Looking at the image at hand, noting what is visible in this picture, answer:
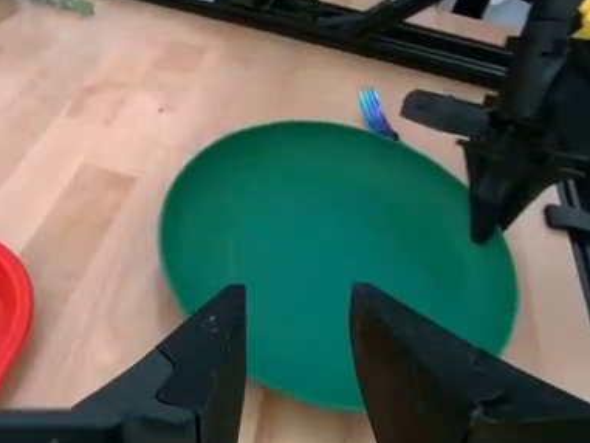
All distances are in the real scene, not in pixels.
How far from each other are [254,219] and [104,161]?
0.456ft

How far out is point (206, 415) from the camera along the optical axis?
0.064m

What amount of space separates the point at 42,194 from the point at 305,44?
1.187ft

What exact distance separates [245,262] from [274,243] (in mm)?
30

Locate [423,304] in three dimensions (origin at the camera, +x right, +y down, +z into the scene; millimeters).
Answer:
(92, 60, 373)

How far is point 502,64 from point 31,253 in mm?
573

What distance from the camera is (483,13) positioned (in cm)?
75.2

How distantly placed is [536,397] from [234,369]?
4.7cm

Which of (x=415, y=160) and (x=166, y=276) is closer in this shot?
(x=166, y=276)

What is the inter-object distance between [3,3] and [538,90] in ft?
1.791

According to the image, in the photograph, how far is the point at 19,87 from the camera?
450 mm

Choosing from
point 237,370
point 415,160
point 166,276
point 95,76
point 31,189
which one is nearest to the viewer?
point 237,370

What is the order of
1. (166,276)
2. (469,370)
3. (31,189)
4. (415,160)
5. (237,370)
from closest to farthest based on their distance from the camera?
(469,370) → (237,370) → (166,276) → (31,189) → (415,160)

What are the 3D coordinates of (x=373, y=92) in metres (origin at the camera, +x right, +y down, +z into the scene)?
(0.080, -0.133, 0.528)

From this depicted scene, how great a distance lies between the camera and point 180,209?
37.3cm

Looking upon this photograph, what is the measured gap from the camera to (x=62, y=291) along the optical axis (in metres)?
0.326

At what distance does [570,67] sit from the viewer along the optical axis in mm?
333

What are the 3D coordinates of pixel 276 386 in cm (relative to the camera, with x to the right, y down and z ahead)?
(-1.2, 9.7, 29.5)

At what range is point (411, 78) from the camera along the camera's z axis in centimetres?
59.6

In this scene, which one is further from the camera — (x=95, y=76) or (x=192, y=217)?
(x=95, y=76)

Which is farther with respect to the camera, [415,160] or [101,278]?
[415,160]

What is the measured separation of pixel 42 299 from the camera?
0.320 metres

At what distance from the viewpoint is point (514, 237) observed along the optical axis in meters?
0.455
